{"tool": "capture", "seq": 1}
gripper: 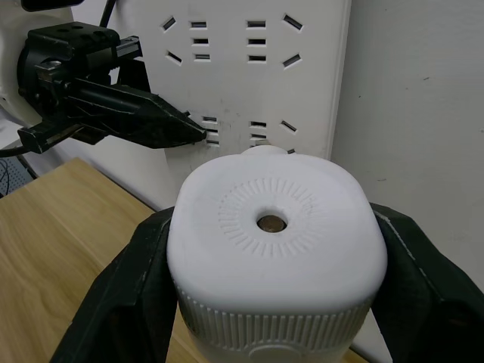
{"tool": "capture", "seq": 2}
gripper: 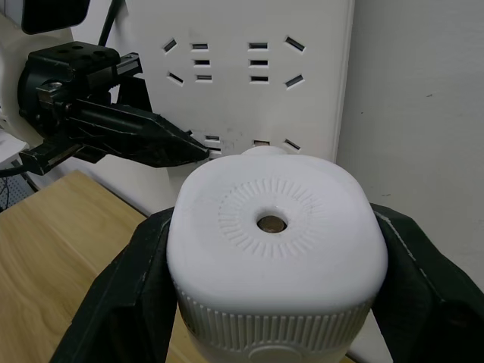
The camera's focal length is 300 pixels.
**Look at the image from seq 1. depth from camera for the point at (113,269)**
The point at (113,269) is at a depth of 0.064 metres.

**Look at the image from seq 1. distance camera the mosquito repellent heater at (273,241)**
From the look of it, the mosquito repellent heater at (273,241) is 0.072 metres from the camera.

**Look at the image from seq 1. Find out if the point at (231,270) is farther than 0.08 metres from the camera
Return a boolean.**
False

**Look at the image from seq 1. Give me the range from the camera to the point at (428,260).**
The distance from the camera to the point at (428,260) is 0.064 metres.

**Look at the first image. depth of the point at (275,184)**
The camera sees the point at (275,184) at a depth of 0.087 metres.

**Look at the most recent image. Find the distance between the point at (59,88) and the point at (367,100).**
A string stretched from the point at (59,88) to the point at (367,100) would measure 0.149 metres.

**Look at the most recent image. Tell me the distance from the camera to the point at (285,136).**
The point at (285,136) is at a depth of 0.134 metres.

